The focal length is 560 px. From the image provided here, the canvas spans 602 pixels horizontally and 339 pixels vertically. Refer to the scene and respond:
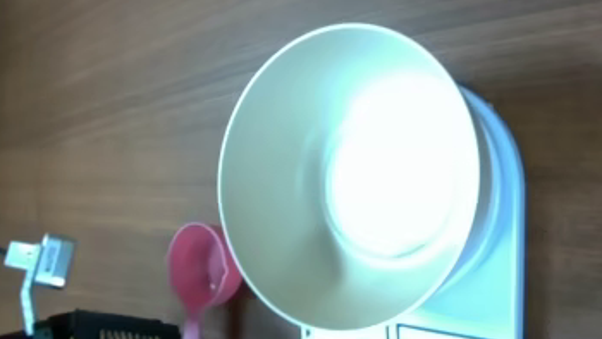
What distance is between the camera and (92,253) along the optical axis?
630mm

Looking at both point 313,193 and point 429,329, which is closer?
point 429,329

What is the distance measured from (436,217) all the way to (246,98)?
0.440 feet

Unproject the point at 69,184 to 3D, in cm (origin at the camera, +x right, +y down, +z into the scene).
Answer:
(-28.9, 1.9, 67.3)

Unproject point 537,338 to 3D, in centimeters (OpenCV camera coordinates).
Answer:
(13.6, 9.7, 33.1)

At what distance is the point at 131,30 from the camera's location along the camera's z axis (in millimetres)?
613

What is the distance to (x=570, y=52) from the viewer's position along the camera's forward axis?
334 mm

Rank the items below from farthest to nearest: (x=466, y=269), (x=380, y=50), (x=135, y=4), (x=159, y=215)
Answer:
(x=135, y=4)
(x=159, y=215)
(x=466, y=269)
(x=380, y=50)

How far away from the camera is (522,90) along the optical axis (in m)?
0.349

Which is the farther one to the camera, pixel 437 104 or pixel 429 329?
pixel 429 329

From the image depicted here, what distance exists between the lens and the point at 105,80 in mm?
639

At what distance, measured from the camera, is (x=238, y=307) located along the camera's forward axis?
1.571 feet

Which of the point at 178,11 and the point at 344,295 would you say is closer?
the point at 344,295

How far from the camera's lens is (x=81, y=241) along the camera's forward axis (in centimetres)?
64.6

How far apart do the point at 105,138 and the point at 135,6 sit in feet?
0.502

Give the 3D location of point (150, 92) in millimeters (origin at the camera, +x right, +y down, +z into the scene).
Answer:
(-160, -82, 581)

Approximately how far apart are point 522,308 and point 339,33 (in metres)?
0.185

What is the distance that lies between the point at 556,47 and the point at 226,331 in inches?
13.24

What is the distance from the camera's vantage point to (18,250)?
42.3 cm

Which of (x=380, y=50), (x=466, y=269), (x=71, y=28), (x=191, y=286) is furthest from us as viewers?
(x=71, y=28)

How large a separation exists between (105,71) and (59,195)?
0.174m

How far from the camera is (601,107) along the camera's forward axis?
321mm

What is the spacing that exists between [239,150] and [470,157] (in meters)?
0.149
